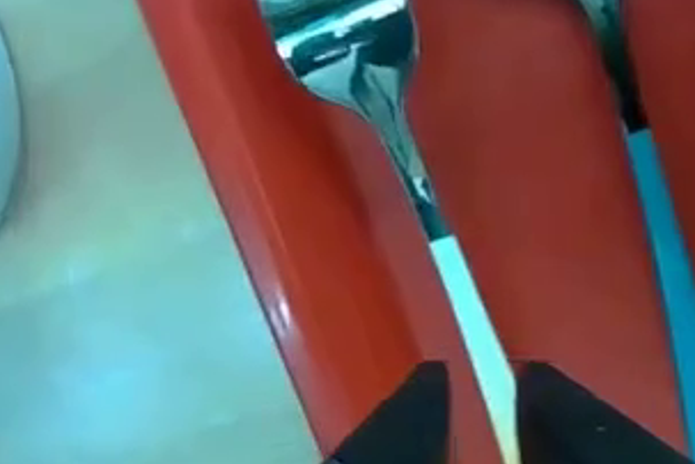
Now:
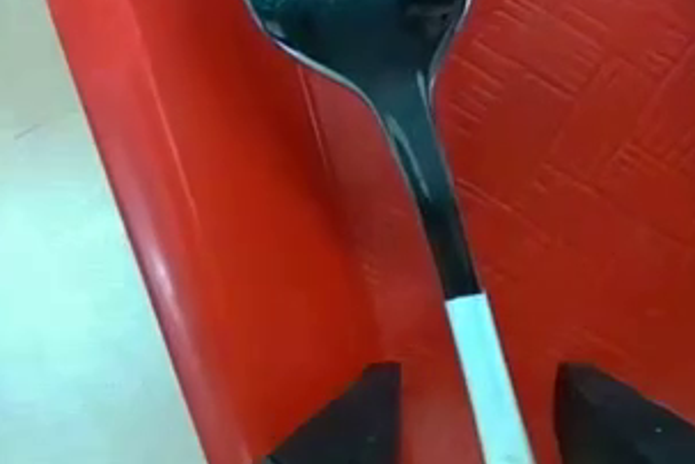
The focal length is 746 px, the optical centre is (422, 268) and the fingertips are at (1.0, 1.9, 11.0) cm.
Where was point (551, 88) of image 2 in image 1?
[479, 108]
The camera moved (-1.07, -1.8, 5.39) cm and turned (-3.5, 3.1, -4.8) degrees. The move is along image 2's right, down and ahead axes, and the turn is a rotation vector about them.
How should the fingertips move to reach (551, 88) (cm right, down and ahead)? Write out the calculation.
In image 1: (479, 108)
Lens distortion: small
With the camera's turn undone = (479, 108) rotated by (3.5, -3.1, 4.8) degrees = (454, 64)
Parallax in x = 454 - 551 = -97 px
Pixels from centre = 454 - 422 = 32 px
Depth = (focal length * move right - pixels from centre * move ahead) / parallax = (746 * (-1.07) - 32 * 5.39) / (-97) = (-798.22 - 172.48) / (-97) = -970.7 / (-97) = 10.0 cm
Right of the camera = (x - centre x) * depth / focal length = (551 - 422) * 10.0 / 746 = 1.7 cm
Down from the camera = (y - centre y) * depth / focal length = (88 - 268) * 10.0 / 746 = -2.4 cm
From the fingertips = (right, down, depth) - fingertips = (1.7, -2.4, 10.0) - (1.0, 1.9, 11.0) = (0.7, -4.3, -1.0) cm
Would the fingertips close on that exact spot? no
